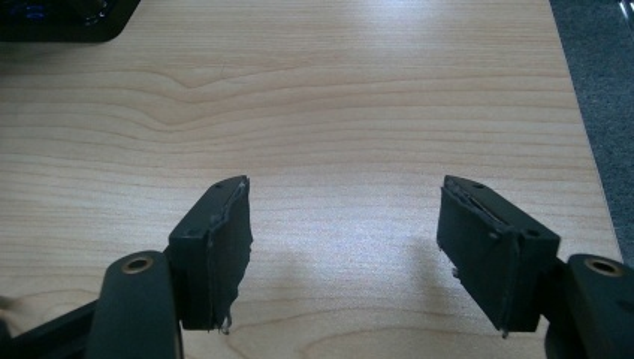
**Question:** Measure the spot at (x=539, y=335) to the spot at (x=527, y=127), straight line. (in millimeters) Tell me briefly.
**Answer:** About 92mm, straight-line.

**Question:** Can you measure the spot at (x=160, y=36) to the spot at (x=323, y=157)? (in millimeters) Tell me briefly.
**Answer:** approx 139mm

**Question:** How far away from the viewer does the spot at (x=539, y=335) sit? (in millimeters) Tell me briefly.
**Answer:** The camera is 92mm from the spot at (x=539, y=335).

